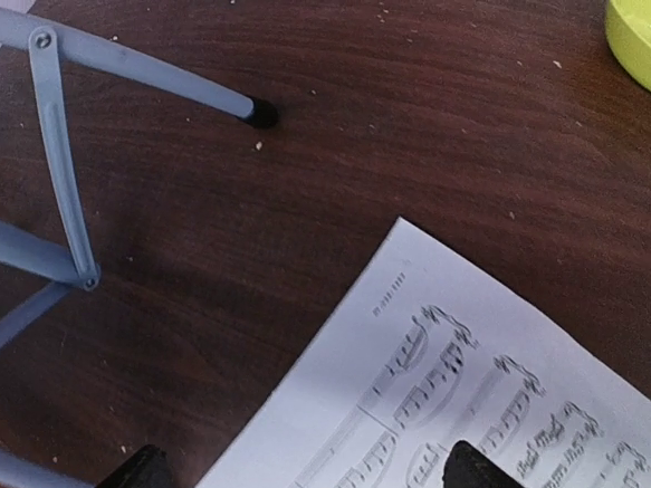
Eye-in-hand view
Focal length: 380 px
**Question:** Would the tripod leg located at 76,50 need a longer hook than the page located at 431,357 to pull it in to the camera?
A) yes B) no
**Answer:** B

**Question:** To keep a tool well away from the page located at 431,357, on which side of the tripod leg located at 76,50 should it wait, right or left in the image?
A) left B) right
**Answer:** A

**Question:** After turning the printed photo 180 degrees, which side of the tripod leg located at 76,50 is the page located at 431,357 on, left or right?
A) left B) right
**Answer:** A

